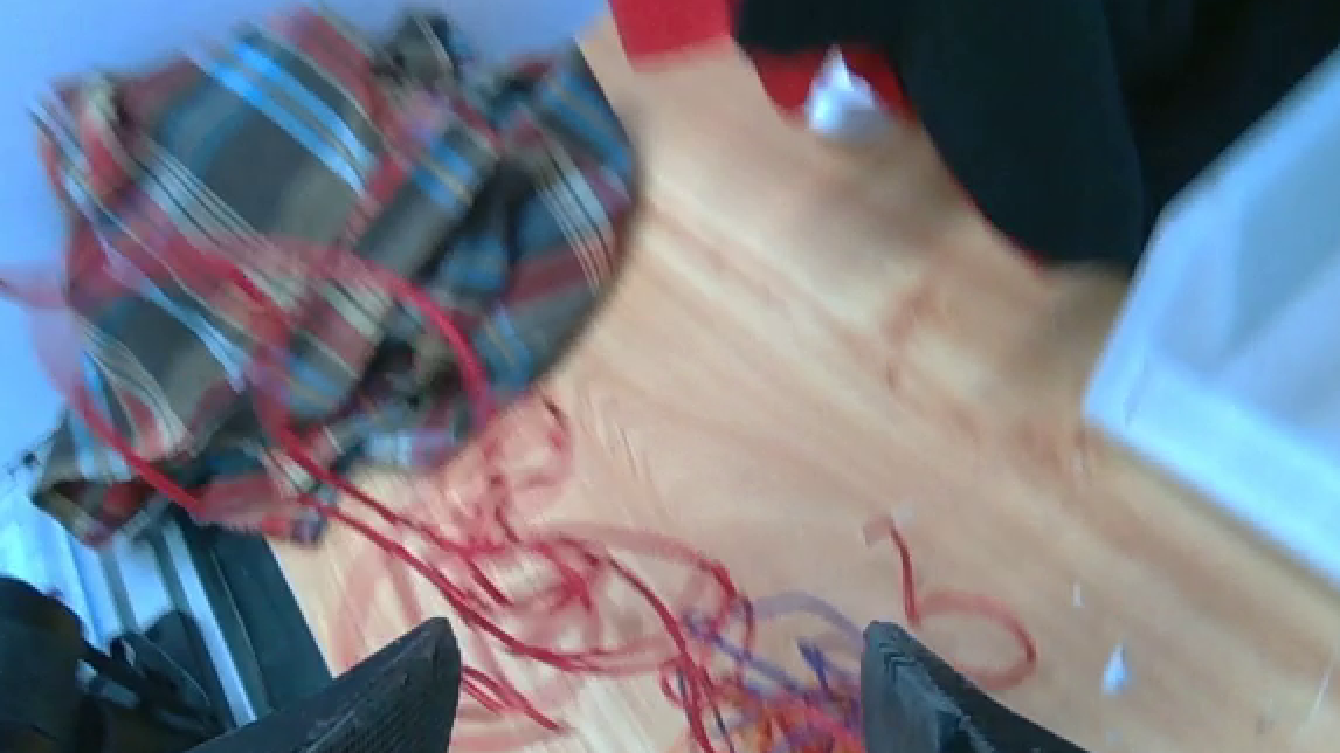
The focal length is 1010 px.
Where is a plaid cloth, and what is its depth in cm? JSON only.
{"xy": [424, 160], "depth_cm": 42.9}
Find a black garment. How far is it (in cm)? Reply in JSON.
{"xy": [1093, 71], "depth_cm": 21.8}
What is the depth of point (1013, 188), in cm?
24.2
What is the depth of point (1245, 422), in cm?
28.7
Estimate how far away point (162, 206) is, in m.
0.444
